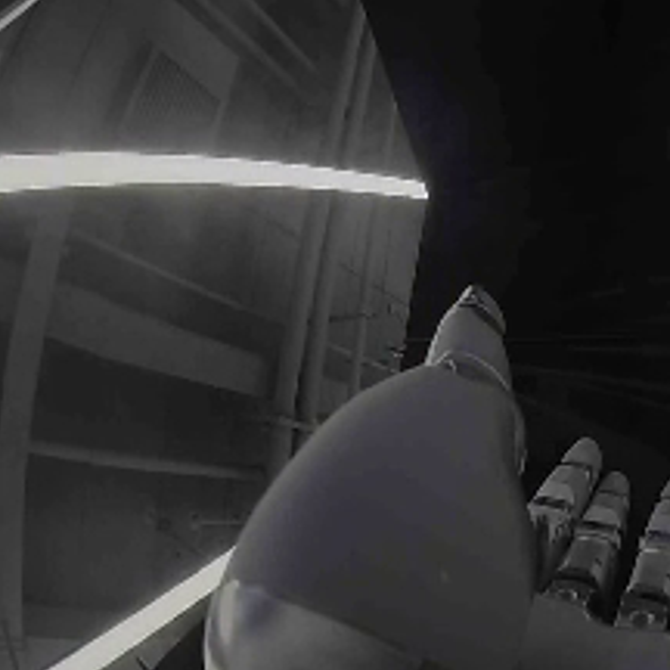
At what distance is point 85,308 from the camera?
1.770 m

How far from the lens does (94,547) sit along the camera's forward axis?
2.250 metres

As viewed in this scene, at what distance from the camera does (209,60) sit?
2.402 m

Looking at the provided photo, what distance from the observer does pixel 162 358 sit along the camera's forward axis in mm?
2015

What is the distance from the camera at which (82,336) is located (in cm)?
177.3

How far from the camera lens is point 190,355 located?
2.109m

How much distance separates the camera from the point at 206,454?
2.526 m

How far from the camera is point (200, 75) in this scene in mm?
2378
